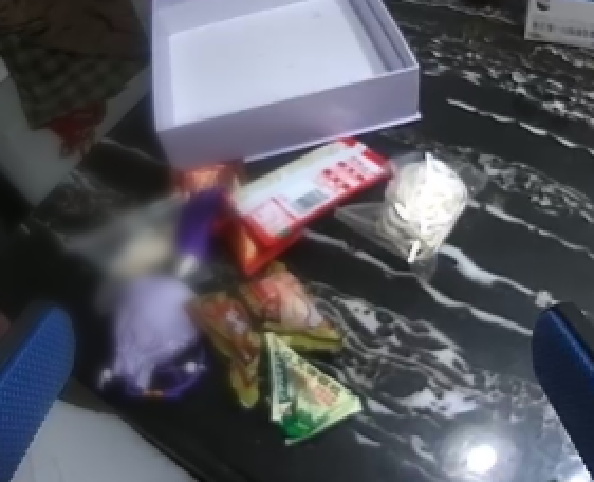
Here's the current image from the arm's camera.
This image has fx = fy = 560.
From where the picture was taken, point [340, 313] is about 0.38 m away.
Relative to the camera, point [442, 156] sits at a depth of 0.44 m.
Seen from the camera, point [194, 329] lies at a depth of 0.37 m.
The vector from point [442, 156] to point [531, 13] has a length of 0.19 m.
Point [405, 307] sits 0.37 m from the camera.
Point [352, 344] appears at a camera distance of 0.37 m.
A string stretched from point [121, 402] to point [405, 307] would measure 0.20 m.
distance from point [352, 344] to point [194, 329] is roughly 0.10 m
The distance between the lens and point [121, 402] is 0.36 m.
